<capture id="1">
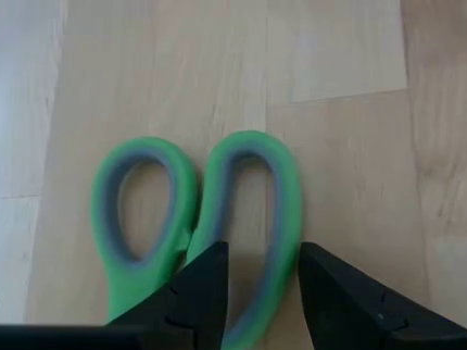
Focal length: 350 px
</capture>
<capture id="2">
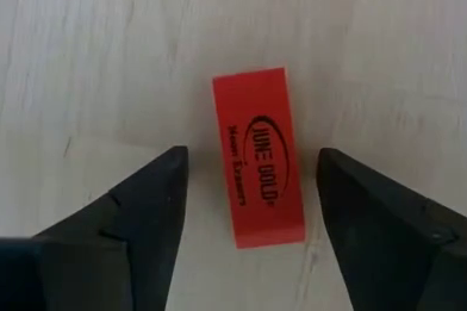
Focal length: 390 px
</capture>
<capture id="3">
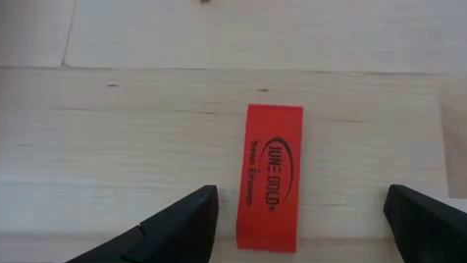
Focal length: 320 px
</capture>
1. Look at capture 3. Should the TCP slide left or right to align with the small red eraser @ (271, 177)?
Left.
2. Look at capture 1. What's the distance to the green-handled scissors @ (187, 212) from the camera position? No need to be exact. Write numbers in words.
Eleven centimetres.
